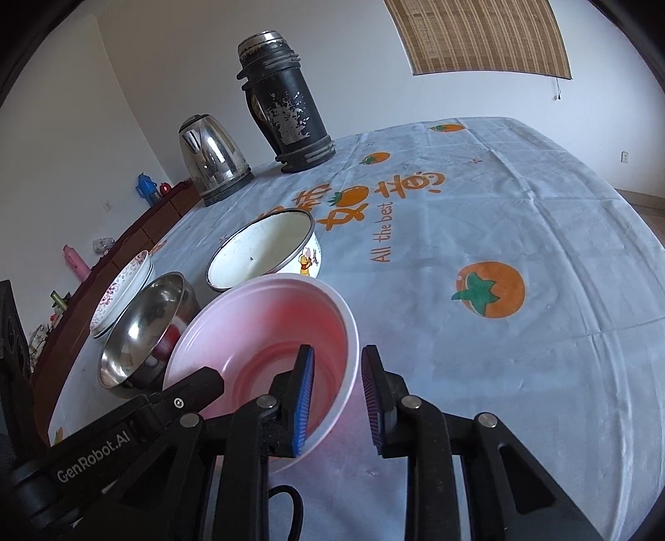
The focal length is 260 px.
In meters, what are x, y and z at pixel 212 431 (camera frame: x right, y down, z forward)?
(-0.039, 0.045, 0.064)

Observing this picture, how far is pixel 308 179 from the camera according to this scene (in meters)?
0.43

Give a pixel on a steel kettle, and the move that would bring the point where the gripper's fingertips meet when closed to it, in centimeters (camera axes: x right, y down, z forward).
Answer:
(212, 162), offset (-31.0, -34.7, 40.6)

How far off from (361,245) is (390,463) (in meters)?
0.18

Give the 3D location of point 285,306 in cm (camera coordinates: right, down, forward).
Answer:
(-3.0, 1.2, 15.0)

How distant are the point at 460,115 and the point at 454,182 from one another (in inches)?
59.61

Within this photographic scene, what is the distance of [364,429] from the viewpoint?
0.12m

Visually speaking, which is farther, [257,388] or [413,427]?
[257,388]

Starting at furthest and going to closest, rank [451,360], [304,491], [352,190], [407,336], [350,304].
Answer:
[352,190], [350,304], [407,336], [451,360], [304,491]

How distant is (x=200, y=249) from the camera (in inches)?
15.21

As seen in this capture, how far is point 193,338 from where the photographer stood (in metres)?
0.14

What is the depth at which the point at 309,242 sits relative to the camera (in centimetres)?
18.8

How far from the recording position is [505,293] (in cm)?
14.7

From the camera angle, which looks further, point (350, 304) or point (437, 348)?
point (350, 304)

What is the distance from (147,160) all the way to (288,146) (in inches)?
102.80

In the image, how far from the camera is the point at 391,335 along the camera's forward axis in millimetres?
159

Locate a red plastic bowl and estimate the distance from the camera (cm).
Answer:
(266,333), 16.2 cm

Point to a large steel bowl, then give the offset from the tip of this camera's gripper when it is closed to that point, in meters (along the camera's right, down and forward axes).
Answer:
(141, 328), offset (-0.205, 0.008, 0.080)

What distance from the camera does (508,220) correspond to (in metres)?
0.19

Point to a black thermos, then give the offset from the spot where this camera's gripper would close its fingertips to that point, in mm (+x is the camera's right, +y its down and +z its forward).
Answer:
(287, 108), offset (-94, -380, 272)

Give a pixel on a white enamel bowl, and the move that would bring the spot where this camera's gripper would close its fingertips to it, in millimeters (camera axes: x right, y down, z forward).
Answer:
[261,249], offset (-78, -75, 128)

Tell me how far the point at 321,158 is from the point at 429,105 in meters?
1.33
